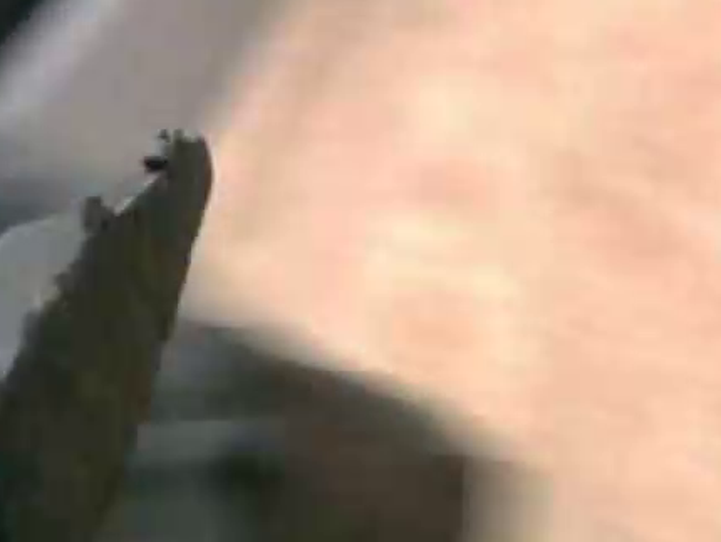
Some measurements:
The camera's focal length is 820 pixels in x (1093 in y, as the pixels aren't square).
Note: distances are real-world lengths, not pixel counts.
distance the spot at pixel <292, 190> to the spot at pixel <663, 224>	39.9 centimeters.
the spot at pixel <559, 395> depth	60.2 centimeters.
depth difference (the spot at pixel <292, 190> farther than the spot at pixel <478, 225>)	14.9 centimeters.
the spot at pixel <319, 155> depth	89.6 centimeters.
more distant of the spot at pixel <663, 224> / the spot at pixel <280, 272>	The spot at pixel <280, 272>.
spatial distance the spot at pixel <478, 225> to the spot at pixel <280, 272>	20.5 centimeters.
